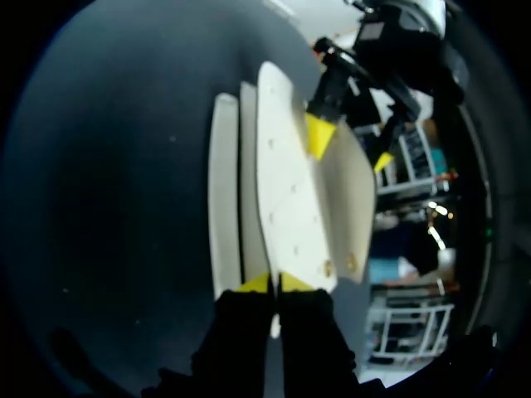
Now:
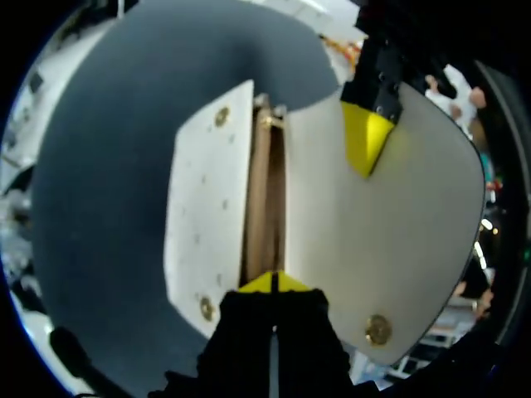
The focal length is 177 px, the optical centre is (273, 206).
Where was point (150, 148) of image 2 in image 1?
[198, 128]
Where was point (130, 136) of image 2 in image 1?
[162, 104]
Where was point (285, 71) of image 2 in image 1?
[298, 71]
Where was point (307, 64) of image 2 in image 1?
[308, 67]
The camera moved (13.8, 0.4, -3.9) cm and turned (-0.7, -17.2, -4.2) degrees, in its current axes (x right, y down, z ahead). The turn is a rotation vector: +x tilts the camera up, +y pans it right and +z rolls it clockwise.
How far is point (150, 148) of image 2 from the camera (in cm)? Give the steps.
In image 1: (198, 128)
Lens distortion: too large to triangulate
Depth ≈ 17.6 cm
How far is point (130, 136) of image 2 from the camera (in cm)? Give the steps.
In image 1: (162, 104)
Lens distortion: too large to triangulate
Depth ≈ 16.0 cm
